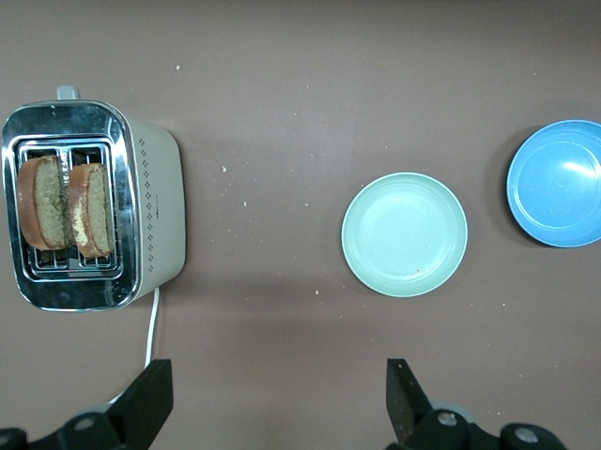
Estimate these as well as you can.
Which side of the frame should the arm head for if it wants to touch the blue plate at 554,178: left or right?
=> Right.
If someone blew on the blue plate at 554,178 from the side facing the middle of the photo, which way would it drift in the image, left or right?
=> Right.
